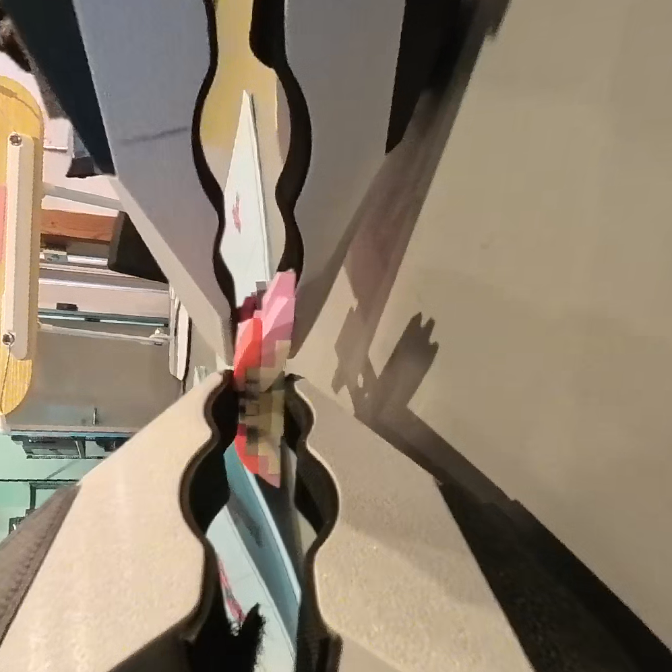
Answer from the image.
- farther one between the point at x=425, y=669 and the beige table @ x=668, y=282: the beige table @ x=668, y=282
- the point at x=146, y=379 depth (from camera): 4.395 meters
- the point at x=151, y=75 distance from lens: 0.120 meters
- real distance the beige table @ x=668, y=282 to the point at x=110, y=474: 0.091 meters
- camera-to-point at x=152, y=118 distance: 0.123 meters
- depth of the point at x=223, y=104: 0.431 meters
